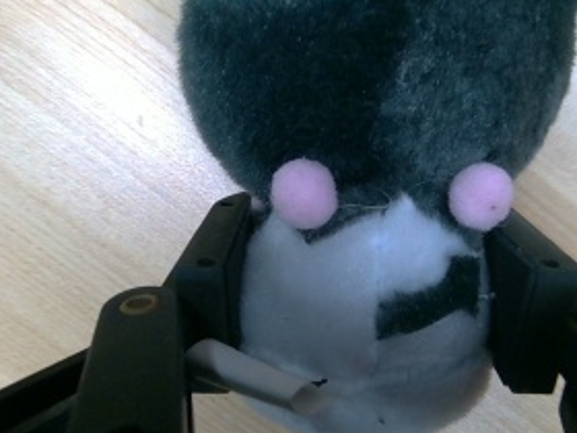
Input: Depth of pixel <66, 69> from the viewer?
Output: about 12.7 centimeters
Input: Please tell me the depth of pixel <495, 112> as seen from the camera.
Output: about 5.9 centimeters
Input: Tell me the distance between the camera and pixel <507, 201>.
Output: about 6.0 centimeters
Input: What distance is pixel <87, 217> from the camera at?
Output: about 13.4 centimeters
Input: What's the range from the camera to pixel <332, 161>?
Output: about 6.0 centimeters
Input: Depth of pixel <66, 73> from the viewer?
Output: about 12.8 centimeters
